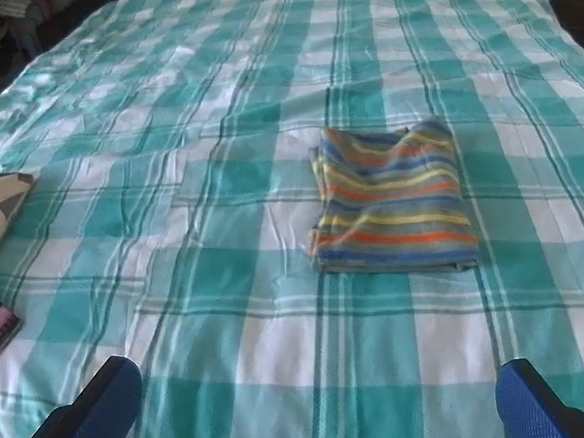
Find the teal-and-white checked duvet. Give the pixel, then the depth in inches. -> (252, 368), 15.2 inches
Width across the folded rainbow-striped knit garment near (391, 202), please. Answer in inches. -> 6.7
